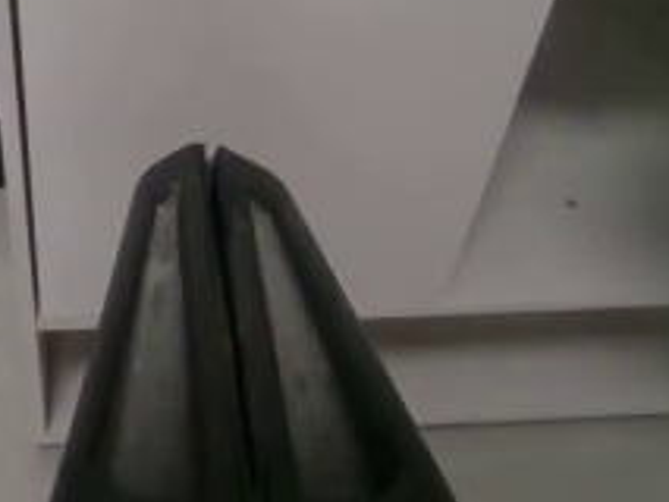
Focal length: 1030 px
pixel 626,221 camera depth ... 0.808 meters.
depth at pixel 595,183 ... 0.827 meters.
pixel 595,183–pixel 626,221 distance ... 0.038 meters.
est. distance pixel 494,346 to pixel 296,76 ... 0.411 meters.
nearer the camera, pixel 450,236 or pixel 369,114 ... Pixel 369,114.
